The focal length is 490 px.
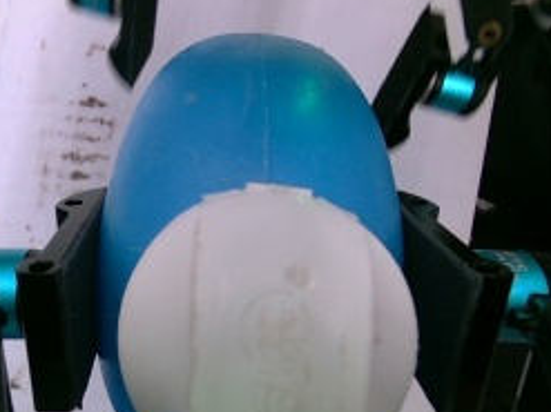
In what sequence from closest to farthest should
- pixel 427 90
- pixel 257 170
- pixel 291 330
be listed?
1. pixel 291 330
2. pixel 257 170
3. pixel 427 90

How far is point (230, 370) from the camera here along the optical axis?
0.056 m

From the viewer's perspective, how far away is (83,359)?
81mm

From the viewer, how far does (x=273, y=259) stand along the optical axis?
0.061 meters

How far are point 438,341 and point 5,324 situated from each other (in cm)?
7.3

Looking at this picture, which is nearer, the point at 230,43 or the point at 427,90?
the point at 230,43

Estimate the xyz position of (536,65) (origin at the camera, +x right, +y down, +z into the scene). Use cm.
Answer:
(20.7, -11.3, 42.7)

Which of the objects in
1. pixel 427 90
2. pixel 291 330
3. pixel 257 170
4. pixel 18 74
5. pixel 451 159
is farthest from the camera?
pixel 451 159

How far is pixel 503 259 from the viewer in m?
0.090

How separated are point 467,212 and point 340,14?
14.3cm

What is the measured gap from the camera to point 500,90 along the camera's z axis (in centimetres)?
43.0

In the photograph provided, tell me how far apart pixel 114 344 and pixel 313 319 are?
0.142 ft

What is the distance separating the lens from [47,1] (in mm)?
282

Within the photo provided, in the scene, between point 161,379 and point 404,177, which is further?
point 404,177

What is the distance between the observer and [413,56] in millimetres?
146

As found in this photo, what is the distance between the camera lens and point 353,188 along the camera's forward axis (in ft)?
0.281

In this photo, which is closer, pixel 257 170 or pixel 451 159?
pixel 257 170

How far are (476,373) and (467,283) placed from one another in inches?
0.61

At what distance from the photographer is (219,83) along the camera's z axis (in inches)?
3.49

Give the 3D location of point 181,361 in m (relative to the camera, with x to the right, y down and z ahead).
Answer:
(-0.012, 0.020, 0.060)

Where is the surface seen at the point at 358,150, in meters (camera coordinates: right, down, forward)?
(0.014, -0.010, 0.090)

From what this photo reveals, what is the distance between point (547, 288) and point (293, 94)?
0.053m
